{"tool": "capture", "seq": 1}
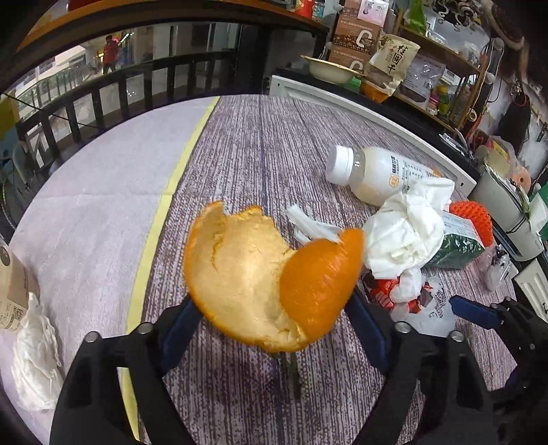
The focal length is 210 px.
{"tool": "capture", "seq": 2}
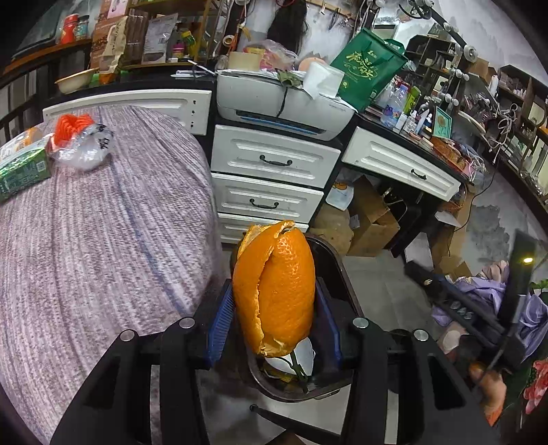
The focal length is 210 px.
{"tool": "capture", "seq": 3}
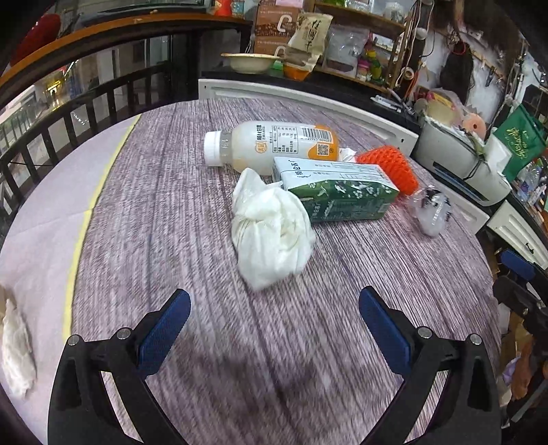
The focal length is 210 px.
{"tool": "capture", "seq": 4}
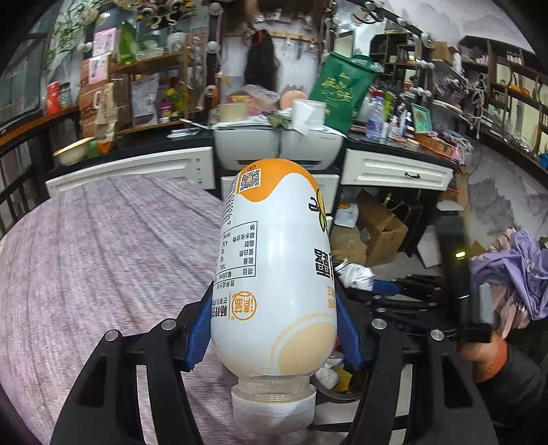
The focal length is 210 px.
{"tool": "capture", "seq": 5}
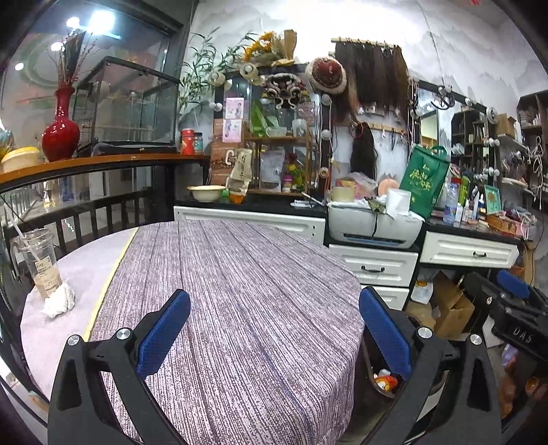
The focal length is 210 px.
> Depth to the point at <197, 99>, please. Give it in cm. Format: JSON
{"value_cm": 125.8}
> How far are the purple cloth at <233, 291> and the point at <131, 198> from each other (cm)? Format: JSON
{"value_cm": 145.8}
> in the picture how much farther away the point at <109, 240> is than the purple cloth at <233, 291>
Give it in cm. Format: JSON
{"value_cm": 17.6}
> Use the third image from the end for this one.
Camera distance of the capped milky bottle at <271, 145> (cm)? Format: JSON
{"value_cm": 19.3}
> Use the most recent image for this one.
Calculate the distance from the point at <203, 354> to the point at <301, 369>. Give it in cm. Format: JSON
{"value_cm": 11.6}
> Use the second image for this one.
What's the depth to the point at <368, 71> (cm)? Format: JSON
{"value_cm": 51.5}
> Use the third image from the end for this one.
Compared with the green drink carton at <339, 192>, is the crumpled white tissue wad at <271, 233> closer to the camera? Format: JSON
{"value": true}
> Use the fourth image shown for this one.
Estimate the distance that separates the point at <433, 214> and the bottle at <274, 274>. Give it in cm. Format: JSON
{"value_cm": 142.5}
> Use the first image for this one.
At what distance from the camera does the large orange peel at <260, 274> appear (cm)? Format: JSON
{"value_cm": 9.0}
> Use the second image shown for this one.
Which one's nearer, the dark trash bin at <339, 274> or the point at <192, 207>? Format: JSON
{"value": "point at <192, 207>"}
